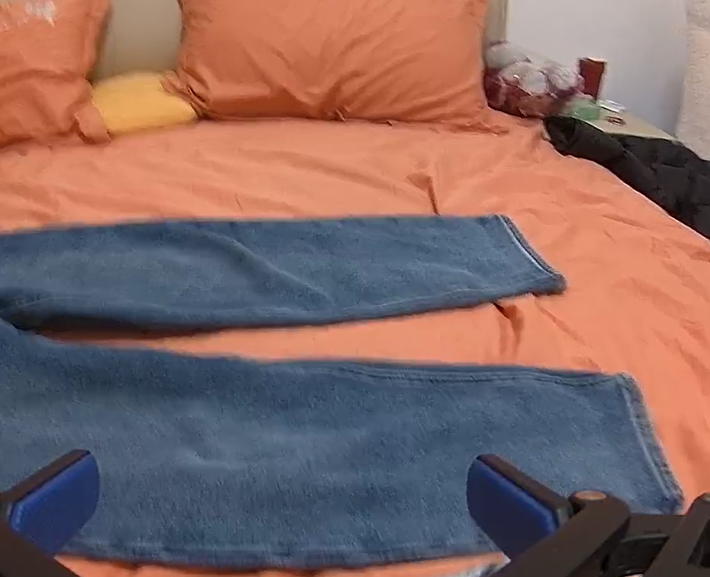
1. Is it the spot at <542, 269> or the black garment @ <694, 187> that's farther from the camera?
the black garment @ <694, 187>
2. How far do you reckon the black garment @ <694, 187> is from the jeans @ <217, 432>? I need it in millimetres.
1133 mm
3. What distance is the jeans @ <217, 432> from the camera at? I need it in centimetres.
40.5 cm
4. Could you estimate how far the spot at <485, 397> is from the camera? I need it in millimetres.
463 mm
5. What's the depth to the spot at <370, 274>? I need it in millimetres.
604 mm
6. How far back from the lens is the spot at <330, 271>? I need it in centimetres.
60.3 cm
